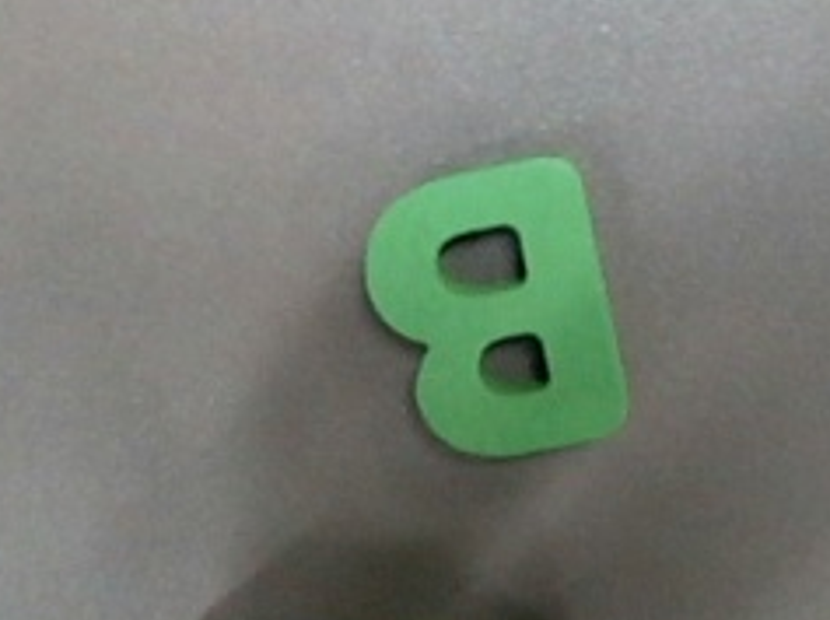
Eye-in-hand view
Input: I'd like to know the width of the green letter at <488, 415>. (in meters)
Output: 0.022 m
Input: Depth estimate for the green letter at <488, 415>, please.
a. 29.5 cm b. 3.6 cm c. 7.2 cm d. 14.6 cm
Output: d. 14.6 cm
